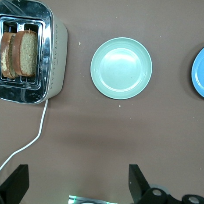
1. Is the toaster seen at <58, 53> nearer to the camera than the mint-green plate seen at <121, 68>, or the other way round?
The toaster, by the look of it.
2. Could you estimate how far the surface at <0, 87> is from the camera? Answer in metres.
Its depth is about 0.413 metres.
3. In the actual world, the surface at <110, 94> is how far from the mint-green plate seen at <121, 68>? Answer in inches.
It comes to 3.7 inches.
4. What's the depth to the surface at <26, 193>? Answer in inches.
26.5 inches.
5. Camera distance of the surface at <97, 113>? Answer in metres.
Estimated at 0.610 metres.
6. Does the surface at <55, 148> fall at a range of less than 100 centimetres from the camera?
Yes
